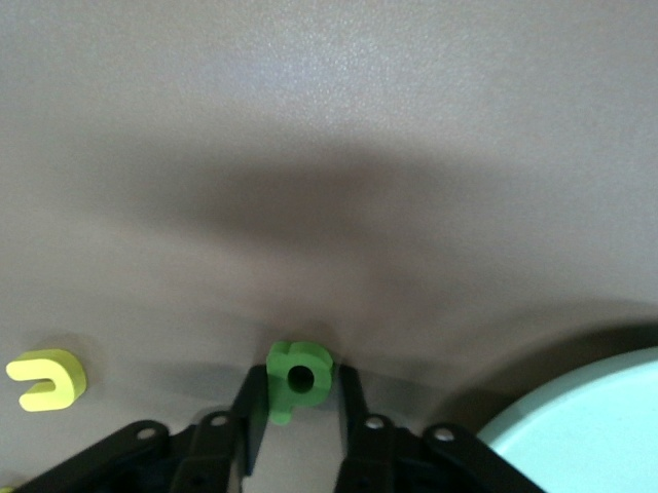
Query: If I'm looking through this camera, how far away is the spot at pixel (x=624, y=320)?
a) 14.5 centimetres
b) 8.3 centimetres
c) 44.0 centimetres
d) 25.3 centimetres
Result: a) 14.5 centimetres
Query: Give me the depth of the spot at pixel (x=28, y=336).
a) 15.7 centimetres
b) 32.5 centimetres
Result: a) 15.7 centimetres
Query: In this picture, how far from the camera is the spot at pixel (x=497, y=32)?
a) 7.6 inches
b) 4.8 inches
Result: b) 4.8 inches
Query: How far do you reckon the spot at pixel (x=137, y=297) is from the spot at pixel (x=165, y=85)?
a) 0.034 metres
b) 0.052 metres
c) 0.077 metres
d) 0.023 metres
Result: c) 0.077 metres
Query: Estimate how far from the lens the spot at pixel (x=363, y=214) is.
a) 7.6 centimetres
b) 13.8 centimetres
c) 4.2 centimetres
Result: b) 13.8 centimetres
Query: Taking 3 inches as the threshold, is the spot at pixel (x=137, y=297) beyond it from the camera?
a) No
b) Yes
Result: b) Yes
